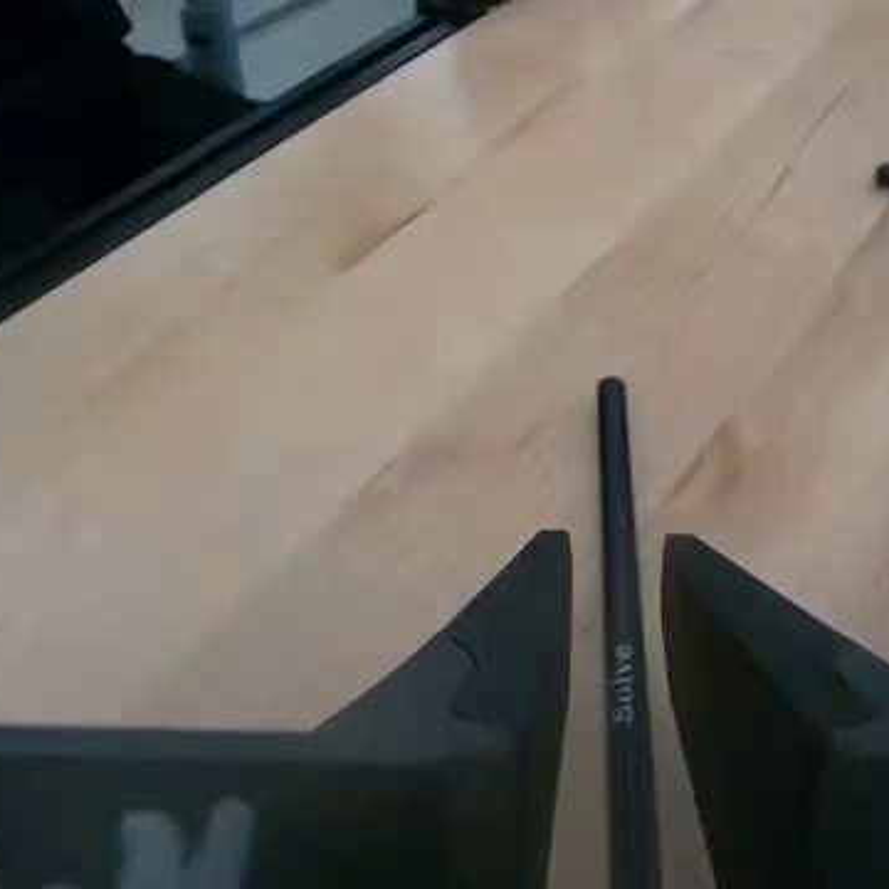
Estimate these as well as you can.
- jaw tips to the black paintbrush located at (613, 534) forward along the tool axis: 2.2 cm
